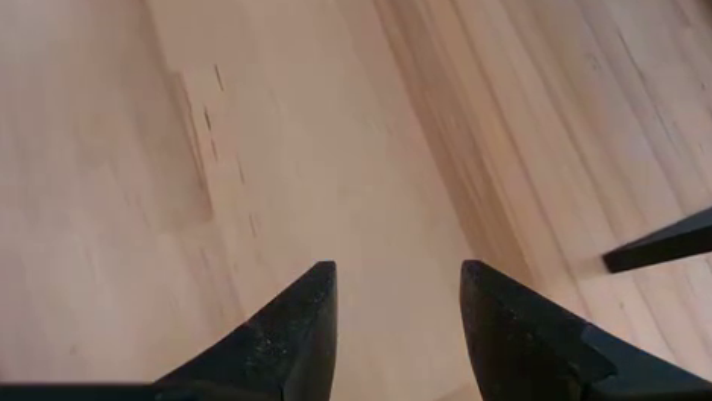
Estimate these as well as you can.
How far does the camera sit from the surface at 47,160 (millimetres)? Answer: 197 mm
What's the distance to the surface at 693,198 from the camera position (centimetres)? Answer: 29.1 cm
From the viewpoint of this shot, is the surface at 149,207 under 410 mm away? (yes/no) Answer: yes
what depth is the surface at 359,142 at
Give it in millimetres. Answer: 239 mm
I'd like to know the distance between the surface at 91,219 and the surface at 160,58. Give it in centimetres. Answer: 7.9 cm
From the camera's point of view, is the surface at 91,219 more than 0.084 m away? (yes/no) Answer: yes
